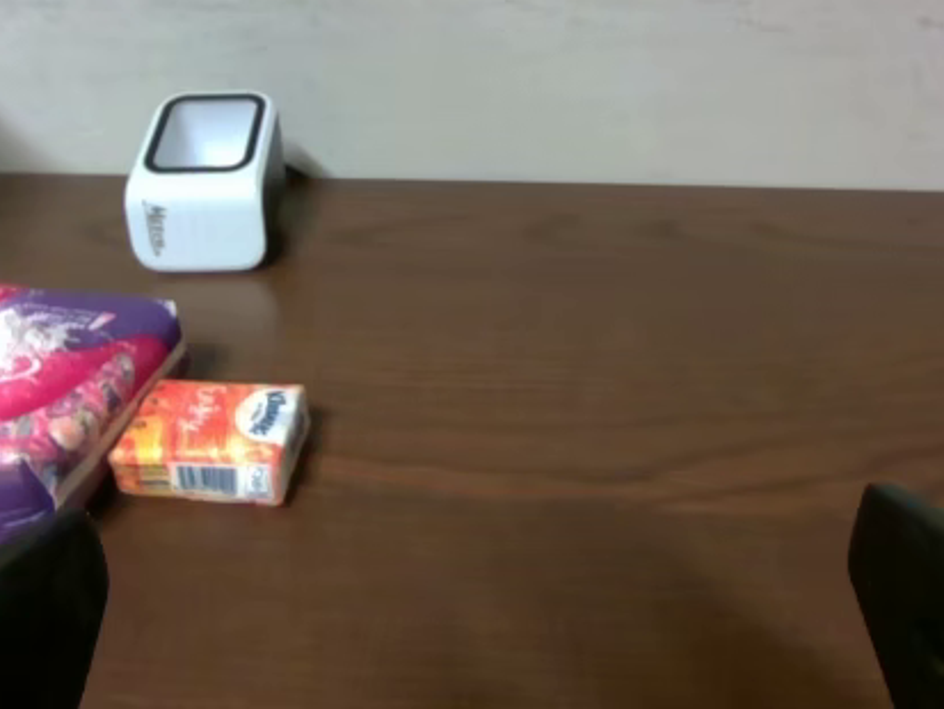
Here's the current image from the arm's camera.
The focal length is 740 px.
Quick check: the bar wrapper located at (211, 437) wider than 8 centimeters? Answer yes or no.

no

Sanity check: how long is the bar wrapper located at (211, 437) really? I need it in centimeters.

7.4

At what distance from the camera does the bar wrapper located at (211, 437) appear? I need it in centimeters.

30.6

